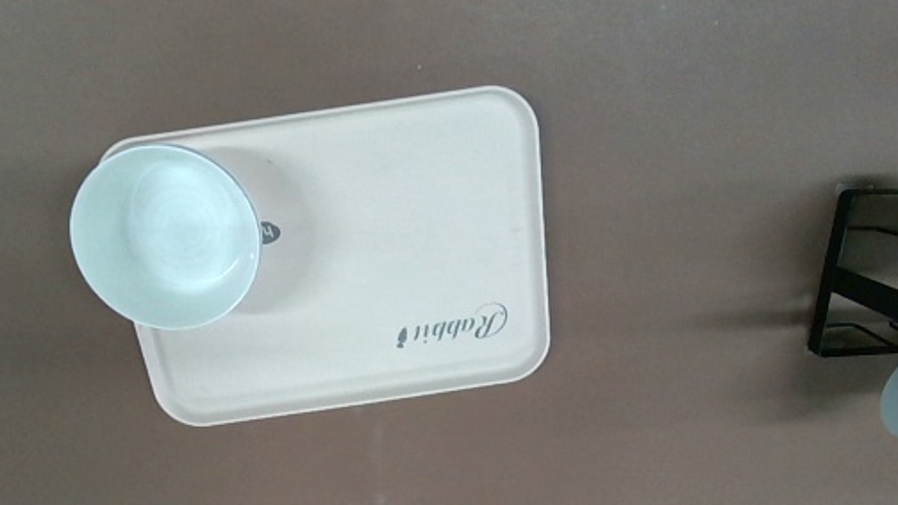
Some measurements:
Width across the light blue cup @ (165, 225), please. Tell me briefly.
=> The true width of the light blue cup @ (165, 225) is 11.8 cm.
